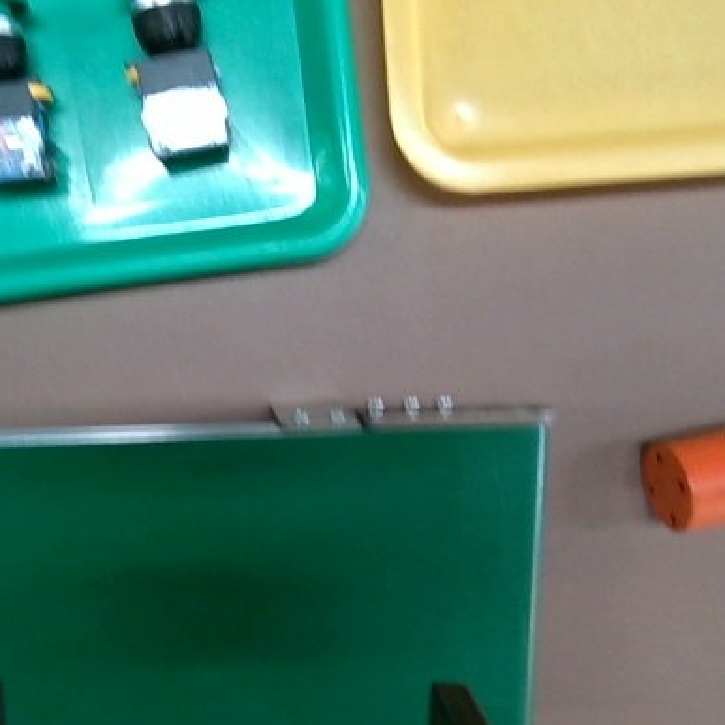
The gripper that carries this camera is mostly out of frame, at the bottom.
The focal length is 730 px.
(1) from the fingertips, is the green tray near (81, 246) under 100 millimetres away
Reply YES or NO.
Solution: NO
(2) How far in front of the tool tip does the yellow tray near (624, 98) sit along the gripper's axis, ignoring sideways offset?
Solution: Around 19.8 centimetres forward.
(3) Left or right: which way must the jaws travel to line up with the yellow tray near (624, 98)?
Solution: The yellow tray near (624, 98)? right.
